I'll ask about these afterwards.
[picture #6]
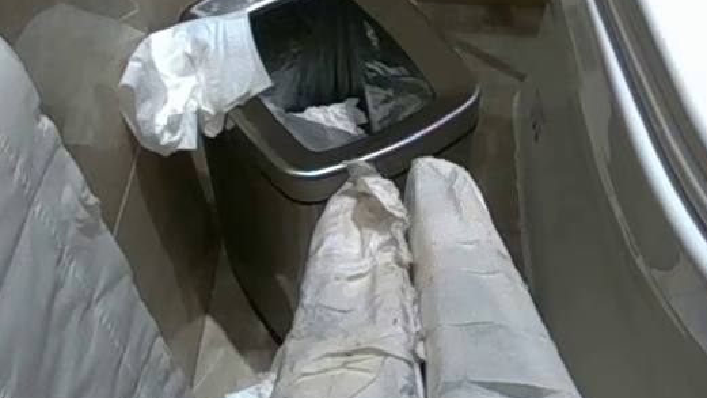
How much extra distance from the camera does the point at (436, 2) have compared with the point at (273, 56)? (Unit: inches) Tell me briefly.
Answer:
About 16.9 inches further away.
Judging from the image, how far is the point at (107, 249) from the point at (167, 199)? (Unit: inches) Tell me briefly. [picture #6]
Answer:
17.6 inches
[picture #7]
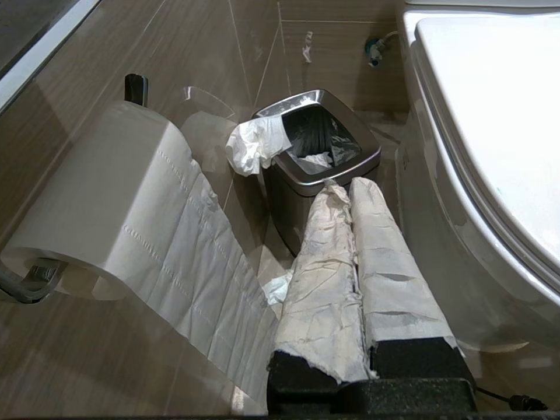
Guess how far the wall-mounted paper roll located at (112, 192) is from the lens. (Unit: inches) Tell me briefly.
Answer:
It's roughly 8.2 inches from the lens.
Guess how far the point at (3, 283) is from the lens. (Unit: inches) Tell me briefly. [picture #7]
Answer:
The point at (3, 283) sits about 6.5 inches away.
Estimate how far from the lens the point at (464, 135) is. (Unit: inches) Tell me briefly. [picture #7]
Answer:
That's 16.7 inches.
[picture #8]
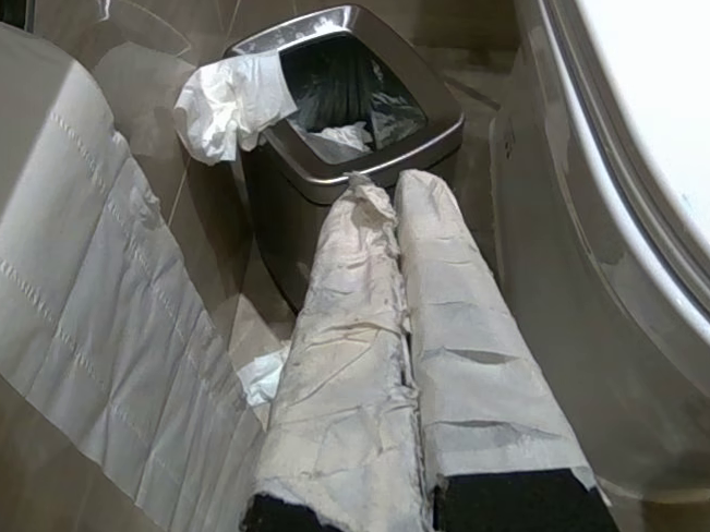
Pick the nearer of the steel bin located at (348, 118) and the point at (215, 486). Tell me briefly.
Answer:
It's the point at (215, 486).
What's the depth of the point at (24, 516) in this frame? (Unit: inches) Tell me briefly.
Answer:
The point at (24, 516) sits about 15.7 inches away.
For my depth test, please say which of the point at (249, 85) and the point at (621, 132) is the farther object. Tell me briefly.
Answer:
My answer is the point at (249, 85).
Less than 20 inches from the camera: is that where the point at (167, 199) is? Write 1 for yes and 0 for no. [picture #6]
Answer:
0
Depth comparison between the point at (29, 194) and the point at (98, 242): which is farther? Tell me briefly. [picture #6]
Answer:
The point at (98, 242).
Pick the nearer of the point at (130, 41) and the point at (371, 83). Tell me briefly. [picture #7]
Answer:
The closer one is the point at (130, 41).
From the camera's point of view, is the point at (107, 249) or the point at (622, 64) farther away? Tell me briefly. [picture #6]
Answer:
The point at (622, 64) is the more distant one.
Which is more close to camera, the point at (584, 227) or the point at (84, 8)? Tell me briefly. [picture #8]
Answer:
The point at (84, 8) is closer.
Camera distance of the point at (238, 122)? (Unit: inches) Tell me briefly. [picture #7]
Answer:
Roughly 26.7 inches.
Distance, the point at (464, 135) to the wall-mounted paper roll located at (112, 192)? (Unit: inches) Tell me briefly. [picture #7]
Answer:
Estimated: 14.9 inches.
